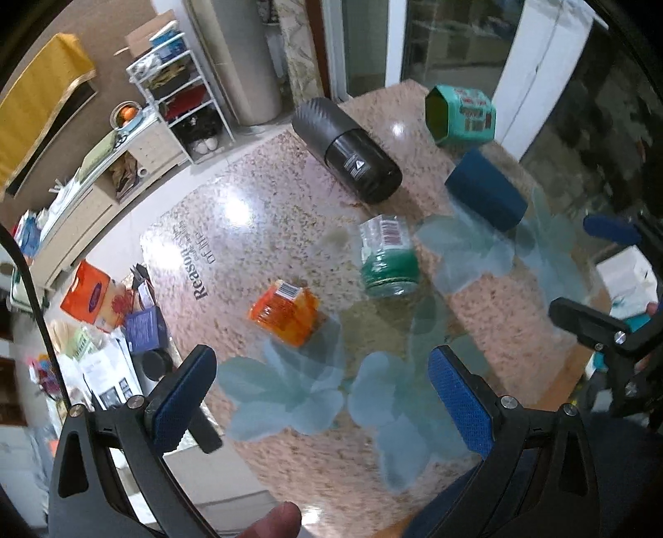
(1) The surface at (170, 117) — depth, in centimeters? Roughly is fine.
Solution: Approximately 106 centimeters.
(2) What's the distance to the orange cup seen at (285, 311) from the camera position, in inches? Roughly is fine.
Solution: Approximately 10 inches.
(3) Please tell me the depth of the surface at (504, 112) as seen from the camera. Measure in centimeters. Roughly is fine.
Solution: Approximately 52 centimeters.
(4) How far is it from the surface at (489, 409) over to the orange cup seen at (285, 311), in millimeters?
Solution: Approximately 204 millimeters.
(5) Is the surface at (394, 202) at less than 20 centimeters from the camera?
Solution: No.
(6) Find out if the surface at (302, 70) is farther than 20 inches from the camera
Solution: Yes.
